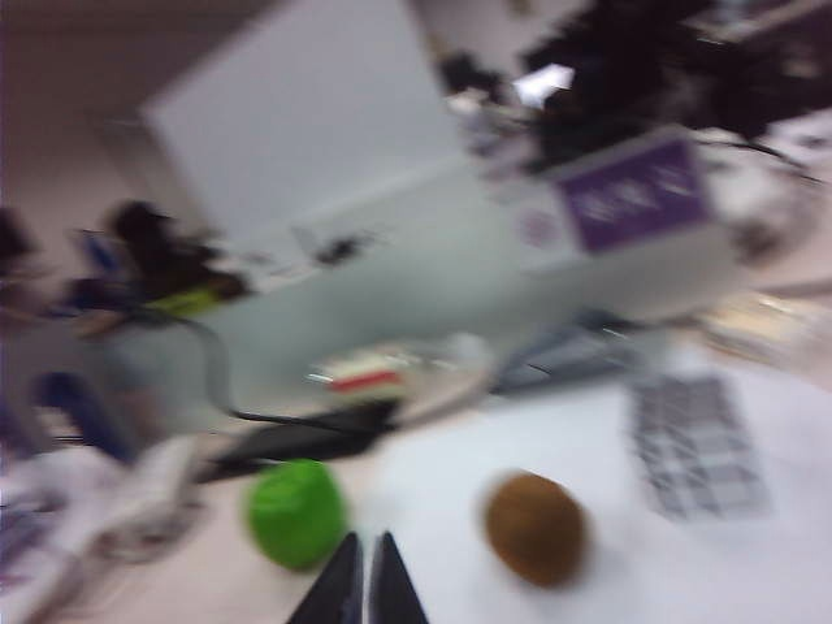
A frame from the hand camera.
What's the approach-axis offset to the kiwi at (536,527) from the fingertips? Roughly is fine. 16 cm.
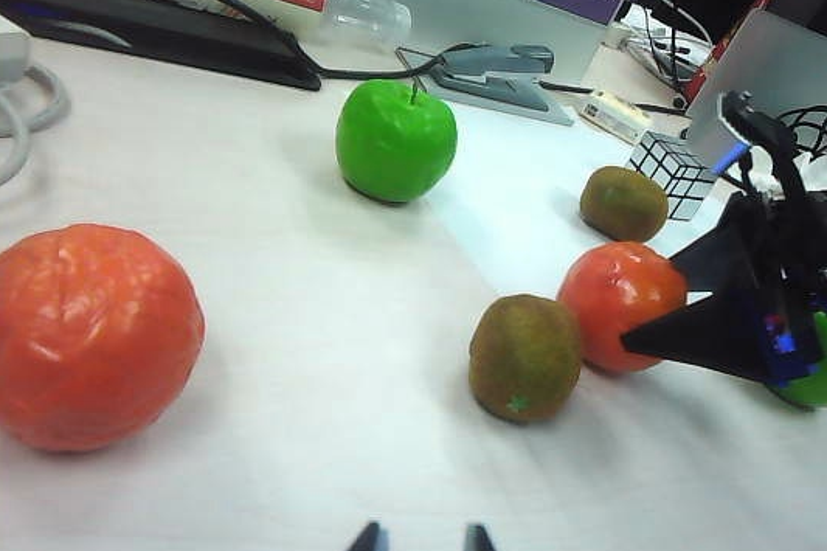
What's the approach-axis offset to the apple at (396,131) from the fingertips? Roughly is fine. 35 cm.
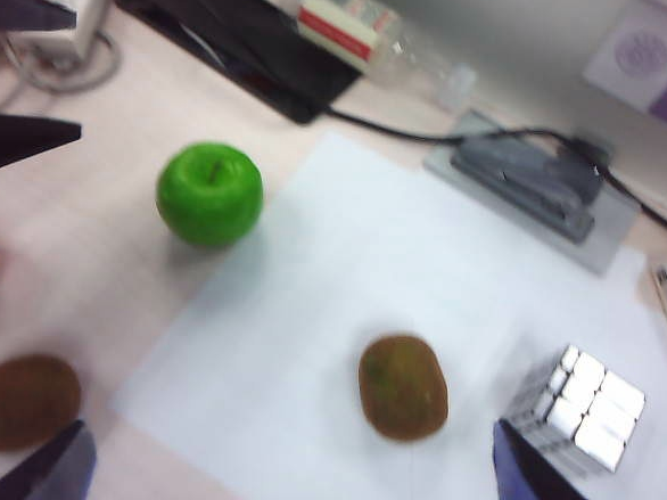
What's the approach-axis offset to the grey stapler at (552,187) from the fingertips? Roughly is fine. 33 cm.
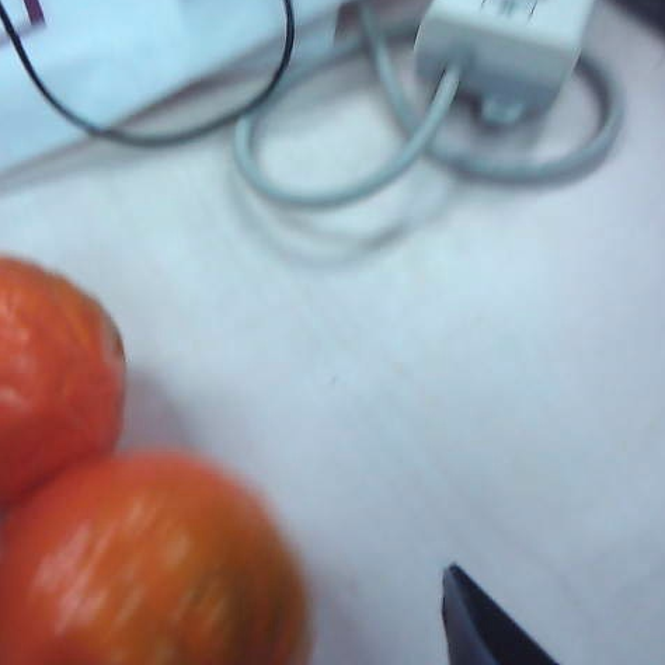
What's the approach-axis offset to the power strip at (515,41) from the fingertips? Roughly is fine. 19 cm.
